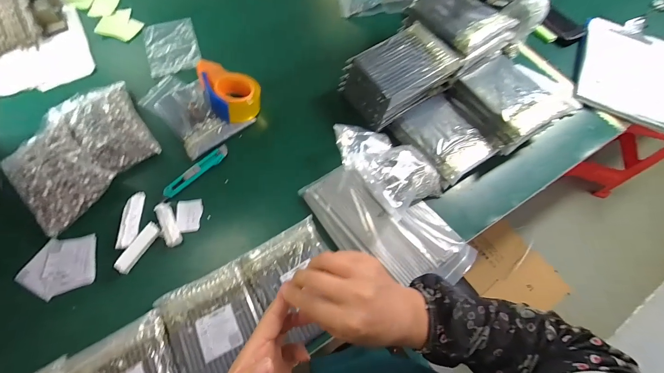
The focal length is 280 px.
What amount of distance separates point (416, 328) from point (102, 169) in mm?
627

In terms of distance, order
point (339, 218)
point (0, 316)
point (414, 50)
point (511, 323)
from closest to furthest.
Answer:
1. point (511, 323)
2. point (339, 218)
3. point (414, 50)
4. point (0, 316)

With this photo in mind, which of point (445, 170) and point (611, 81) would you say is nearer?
point (445, 170)

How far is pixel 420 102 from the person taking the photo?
0.621 meters

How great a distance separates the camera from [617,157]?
4.941 ft

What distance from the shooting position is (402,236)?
0.513m

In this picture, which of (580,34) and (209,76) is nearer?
(209,76)

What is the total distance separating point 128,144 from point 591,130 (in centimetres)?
101.0

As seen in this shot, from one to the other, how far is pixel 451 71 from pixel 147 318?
731 millimetres

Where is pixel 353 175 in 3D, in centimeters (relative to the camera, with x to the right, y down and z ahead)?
(4.3, -2.2, 56.3)

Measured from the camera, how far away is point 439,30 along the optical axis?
605mm

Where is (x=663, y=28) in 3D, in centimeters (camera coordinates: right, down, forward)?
(101.7, -48.4, 85.7)

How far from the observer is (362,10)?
2.649ft

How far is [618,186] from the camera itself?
58.92 inches

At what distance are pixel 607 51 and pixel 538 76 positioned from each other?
46.9 cm

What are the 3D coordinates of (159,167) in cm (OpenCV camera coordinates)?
(-36.7, -3.9, 59.4)

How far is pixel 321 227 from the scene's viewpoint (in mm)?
535

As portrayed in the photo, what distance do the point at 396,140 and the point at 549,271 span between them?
85.1 centimetres

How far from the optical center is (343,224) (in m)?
0.519

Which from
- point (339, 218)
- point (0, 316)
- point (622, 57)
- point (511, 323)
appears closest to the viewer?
point (511, 323)

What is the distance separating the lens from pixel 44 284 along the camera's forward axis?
48.4 cm

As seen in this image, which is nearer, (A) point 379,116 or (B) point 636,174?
(A) point 379,116

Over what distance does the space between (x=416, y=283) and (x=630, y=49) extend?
3.754 feet
